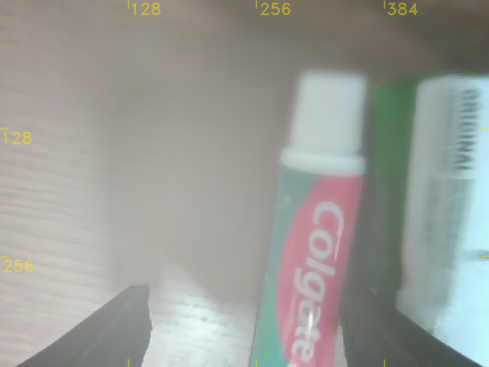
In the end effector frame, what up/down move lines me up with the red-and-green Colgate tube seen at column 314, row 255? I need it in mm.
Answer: 20mm up
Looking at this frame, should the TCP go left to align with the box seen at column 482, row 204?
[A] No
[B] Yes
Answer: [A] No
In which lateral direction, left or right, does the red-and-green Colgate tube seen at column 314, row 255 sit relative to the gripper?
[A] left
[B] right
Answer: [B] right
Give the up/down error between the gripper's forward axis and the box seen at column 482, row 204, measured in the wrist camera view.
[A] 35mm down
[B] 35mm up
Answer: [B] 35mm up
